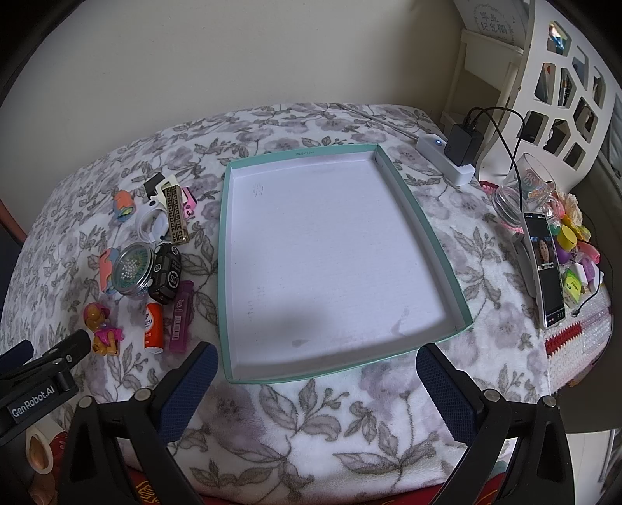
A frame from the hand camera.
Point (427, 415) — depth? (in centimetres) 17.8
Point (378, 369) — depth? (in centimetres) 20.2
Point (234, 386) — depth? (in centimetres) 19.6
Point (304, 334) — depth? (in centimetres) 21.9
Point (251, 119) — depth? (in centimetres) 42.9
